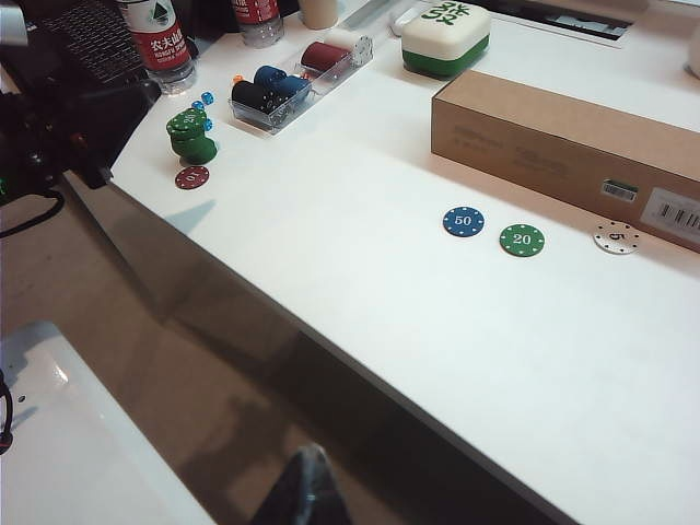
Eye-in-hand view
Q: what is the distance from camera to the spot at pixel [115, 298] minus the distance to the rectangular box located at [569, 143]
(Unit: mm) Tell me briefly. (Use null if it's out of view.)
A: Estimated 996mm.
Q: Can you see the blue chip? Yes or no?
A: Yes
Q: Give the pixel coordinates of a white chip. (Use null if it's out of view.)
A: [617, 238]
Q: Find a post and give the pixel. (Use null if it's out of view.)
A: null
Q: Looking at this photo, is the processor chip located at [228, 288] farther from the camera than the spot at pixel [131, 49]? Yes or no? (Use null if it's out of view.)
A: null
